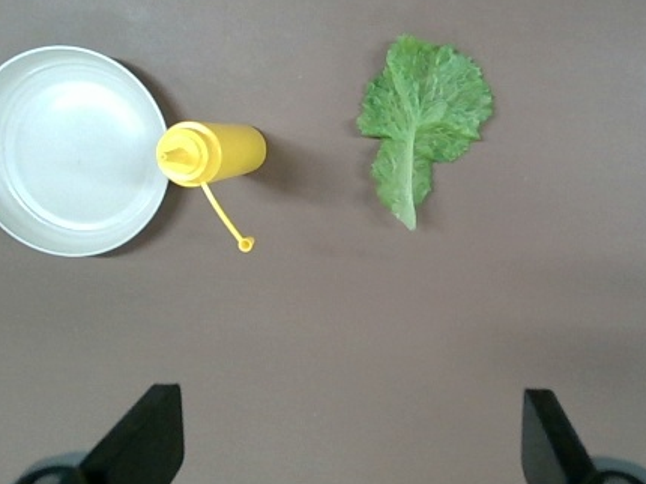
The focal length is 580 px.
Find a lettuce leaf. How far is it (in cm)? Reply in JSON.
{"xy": [422, 121], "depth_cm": 53.2}
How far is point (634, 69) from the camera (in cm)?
54.1
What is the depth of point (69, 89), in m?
0.554
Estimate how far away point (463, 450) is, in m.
0.588
